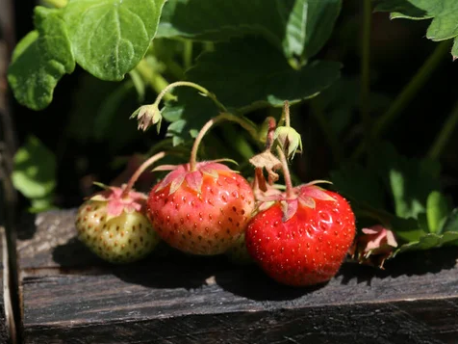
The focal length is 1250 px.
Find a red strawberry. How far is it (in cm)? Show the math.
Pixel: (302, 236)
Endpoints: (256, 260), (351, 210)
Span in pixels = sqrt((351 - 256)^2 + (260 - 210)^2) = 107 px
Real span ≈ 2.9 cm
Depth = focal length * real span / span in pixels = 1250 * 2.9 / 107 = 33.9 cm
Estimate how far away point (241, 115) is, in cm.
36.3
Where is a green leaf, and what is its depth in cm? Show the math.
Pixel: (258, 75)
Endpoints: (190, 69), (335, 79)
Span in pixels = sqrt((335 - 190)^2 + (79 - 69)^2) = 145 px
Real span ≈ 4.4 cm
Depth = focal length * real span / span in pixels = 1250 * 4.4 / 145 = 37.9 cm
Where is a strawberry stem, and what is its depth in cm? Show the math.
Pixel: (194, 87)
Endpoints: (163, 89), (226, 108)
Span in pixels = sqrt((226 - 163)^2 + (108 - 89)^2) = 66 px
Real span ≈ 1.9 cm
Depth = focal length * real span / span in pixels = 1250 * 1.9 / 66 = 36.0 cm
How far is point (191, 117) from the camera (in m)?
0.37
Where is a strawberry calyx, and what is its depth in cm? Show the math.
Pixel: (190, 174)
Endpoints: (157, 184), (236, 172)
Span in pixels = sqrt((236 - 157)^2 + (184 - 172)^2) = 80 px
Real span ≈ 2.2 cm
Depth = focal length * real span / span in pixels = 1250 * 2.2 / 80 = 34.4 cm
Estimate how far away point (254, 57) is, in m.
0.39
